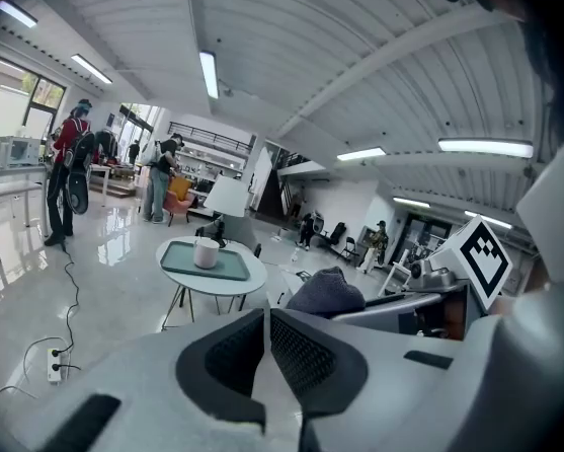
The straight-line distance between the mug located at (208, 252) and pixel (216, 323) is 0.47 metres.
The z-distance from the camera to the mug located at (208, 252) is 0.49 metres.
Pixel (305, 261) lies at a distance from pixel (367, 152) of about 2.39 metres.
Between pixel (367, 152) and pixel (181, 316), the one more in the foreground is pixel (181, 316).
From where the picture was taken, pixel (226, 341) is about 0.06 metres away.
